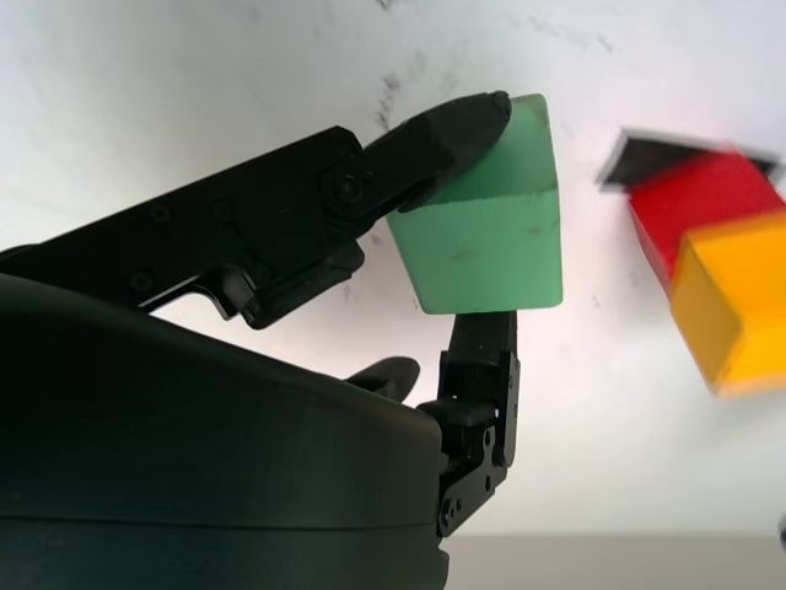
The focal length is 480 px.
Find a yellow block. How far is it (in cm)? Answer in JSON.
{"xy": [730, 277], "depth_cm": 17.2}
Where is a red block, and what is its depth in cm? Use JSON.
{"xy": [714, 189], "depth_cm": 20.5}
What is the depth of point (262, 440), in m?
0.062
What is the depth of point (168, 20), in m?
0.170
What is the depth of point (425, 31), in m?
0.176
